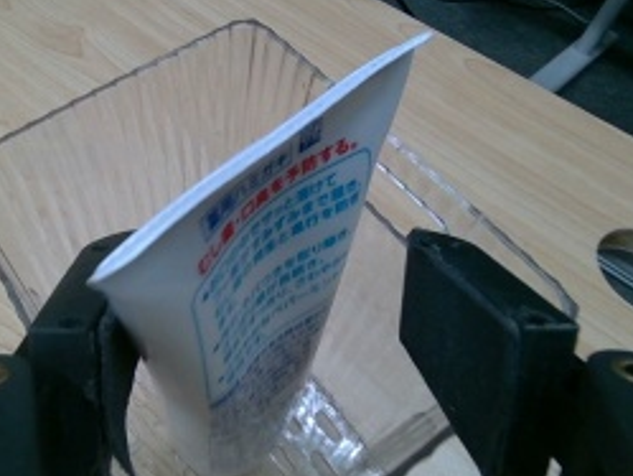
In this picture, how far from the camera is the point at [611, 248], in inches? 11.7 in.
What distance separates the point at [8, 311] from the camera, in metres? 0.207 m.
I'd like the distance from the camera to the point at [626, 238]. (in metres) 0.298 m.
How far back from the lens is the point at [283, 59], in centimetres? 15.5 cm.
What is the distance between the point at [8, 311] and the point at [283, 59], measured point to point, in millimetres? 149 mm.
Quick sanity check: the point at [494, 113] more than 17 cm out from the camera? Yes.
